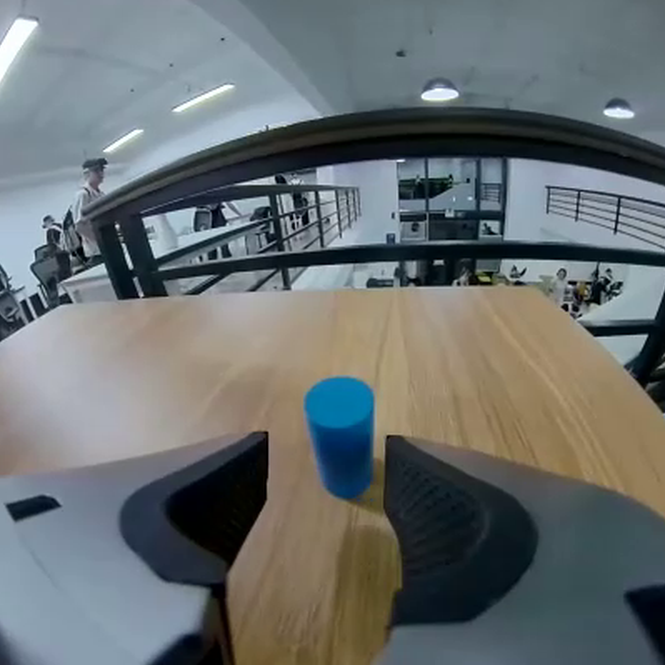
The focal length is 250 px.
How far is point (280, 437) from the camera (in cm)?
15.7
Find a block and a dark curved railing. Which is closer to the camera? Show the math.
Block: pixel (342, 437), depth ≈ 9.5 cm
Dark curved railing: pixel (499, 130), depth ≈ 29.9 cm
Comparison: 9.5 < 29.9
Answer: block
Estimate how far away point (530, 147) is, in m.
0.301
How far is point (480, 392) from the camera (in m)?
0.165
